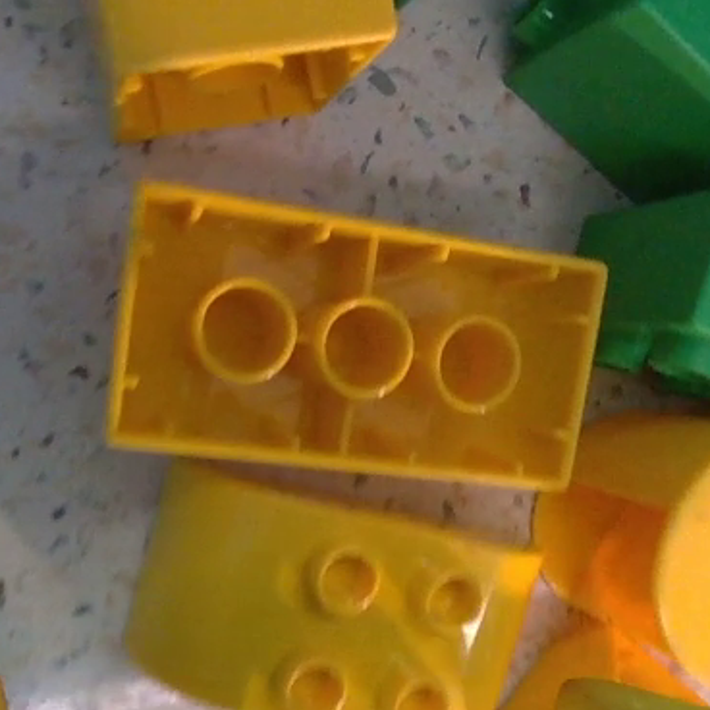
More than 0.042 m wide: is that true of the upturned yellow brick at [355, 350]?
No.

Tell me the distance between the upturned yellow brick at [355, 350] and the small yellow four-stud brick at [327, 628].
0.038 m.

